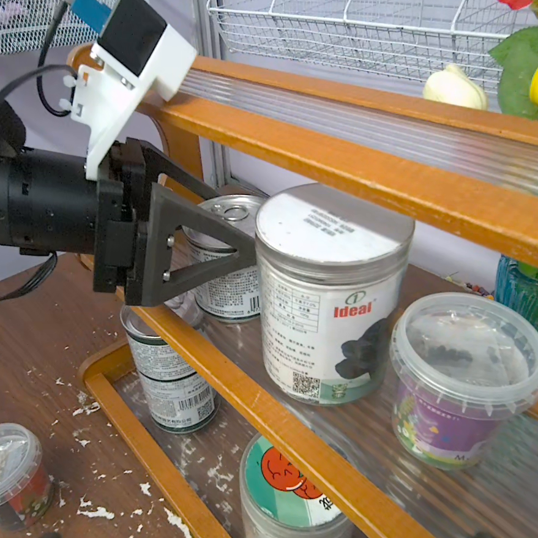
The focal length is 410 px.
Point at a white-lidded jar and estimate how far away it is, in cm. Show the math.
Position in the image: (330, 242)
Opposite edges: (260, 282), (393, 310)
Span in pixels = sqrt((393 - 260)^2 + (310 - 282)^2) = 136 px
Physical span: about 7.2 cm
Depth = focal length * physical span / span in pixels = 410 * 7.2 / 136 = 21.7 cm
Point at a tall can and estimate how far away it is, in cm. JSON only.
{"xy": [179, 395], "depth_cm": 37.5}
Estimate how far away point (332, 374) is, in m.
0.236
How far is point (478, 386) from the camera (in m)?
0.180
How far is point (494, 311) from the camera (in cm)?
21.3
